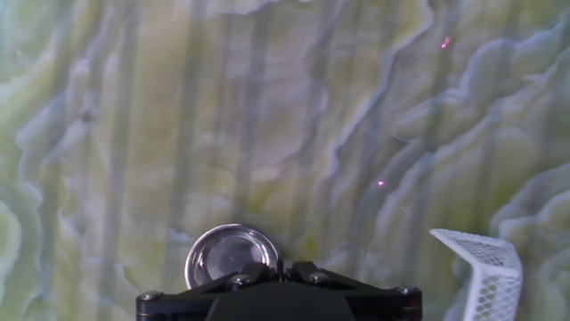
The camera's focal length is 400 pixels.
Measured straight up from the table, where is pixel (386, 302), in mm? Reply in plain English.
Its height is 150 millimetres.
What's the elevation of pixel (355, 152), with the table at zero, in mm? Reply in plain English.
It's 0 millimetres up.
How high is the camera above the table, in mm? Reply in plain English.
The camera is at 262 millimetres.
